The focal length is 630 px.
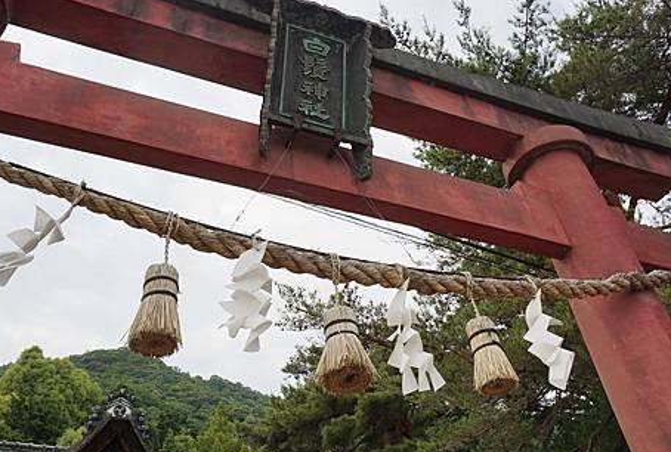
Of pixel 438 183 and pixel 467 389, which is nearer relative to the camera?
pixel 438 183

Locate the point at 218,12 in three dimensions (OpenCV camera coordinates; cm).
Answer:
(-68, -123, 360)

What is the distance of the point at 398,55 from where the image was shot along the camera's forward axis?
4051mm

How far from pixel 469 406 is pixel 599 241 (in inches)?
125

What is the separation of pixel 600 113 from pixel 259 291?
3508 mm

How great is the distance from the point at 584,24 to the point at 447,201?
4.29 m

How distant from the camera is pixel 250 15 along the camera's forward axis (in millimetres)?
3647

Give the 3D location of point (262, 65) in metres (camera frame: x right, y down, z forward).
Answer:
(-0.43, -0.95, 3.69)

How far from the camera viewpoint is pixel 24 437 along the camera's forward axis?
27.0m

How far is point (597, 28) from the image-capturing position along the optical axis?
6495 millimetres

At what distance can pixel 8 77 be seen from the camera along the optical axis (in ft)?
9.27

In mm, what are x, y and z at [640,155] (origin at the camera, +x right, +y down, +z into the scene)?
(2136, -493, 4485)

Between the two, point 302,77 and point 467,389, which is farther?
point 467,389

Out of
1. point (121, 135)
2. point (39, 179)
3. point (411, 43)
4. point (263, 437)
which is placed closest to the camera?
point (39, 179)

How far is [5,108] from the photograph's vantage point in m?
2.70

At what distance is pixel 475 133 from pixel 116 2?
7.65 feet

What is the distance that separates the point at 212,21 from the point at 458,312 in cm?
409

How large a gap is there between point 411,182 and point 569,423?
4.89 metres

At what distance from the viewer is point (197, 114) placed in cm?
313

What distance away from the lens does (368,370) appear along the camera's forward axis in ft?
6.63

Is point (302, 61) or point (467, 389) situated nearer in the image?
point (302, 61)

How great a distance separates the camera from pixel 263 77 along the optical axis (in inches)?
148

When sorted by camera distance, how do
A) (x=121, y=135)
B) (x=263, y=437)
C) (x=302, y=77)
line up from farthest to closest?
(x=263, y=437), (x=302, y=77), (x=121, y=135)
